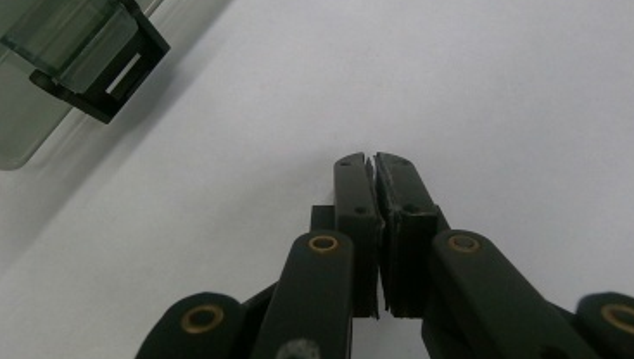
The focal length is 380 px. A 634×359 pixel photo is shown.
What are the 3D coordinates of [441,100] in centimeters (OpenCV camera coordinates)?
(3.9, -2.5, 11.7)

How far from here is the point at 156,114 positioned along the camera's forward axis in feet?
0.358

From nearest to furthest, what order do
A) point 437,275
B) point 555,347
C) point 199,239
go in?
point 555,347 < point 437,275 < point 199,239

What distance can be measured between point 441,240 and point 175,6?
0.327 feet

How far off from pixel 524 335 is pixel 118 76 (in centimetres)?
10.4

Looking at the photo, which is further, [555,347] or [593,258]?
[593,258]

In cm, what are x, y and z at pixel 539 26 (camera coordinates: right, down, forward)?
(7.5, -5.1, 12.2)

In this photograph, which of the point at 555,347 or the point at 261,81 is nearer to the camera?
the point at 555,347

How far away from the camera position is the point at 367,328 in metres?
0.108

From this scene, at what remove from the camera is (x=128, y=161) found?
0.107m

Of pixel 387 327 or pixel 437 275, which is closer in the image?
pixel 437 275

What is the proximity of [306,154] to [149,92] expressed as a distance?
49mm

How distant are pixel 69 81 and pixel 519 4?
0.132 metres

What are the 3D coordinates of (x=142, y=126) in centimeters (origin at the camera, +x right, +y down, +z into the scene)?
(-5.0, -1.5, 10.8)

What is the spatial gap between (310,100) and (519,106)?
0.222 feet

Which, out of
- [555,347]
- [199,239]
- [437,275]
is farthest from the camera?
[199,239]

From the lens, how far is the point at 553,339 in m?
0.049

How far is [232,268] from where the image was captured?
10.7cm

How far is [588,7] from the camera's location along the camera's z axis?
124mm

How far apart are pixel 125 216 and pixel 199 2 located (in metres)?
0.066

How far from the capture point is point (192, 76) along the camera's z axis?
111 millimetres

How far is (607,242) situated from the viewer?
4.59 inches

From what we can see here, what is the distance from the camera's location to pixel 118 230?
0.105m
